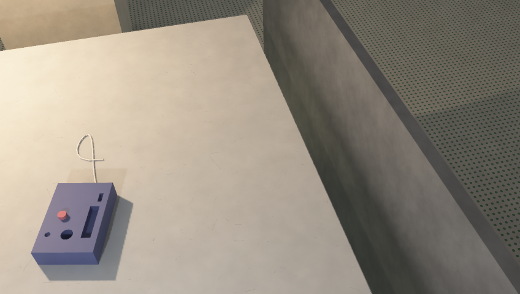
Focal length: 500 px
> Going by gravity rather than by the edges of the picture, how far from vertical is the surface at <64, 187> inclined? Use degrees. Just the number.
90
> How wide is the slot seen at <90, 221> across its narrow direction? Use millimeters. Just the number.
17
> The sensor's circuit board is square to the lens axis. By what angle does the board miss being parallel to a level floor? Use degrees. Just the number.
45
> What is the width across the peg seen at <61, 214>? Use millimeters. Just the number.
15
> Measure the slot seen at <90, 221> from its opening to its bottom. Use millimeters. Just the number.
12
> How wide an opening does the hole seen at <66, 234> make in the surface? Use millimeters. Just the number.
21
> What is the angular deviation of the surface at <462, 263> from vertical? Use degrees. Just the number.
0
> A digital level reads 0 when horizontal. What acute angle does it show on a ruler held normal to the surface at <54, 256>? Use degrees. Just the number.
0
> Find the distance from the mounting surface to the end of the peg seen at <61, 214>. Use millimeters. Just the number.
7
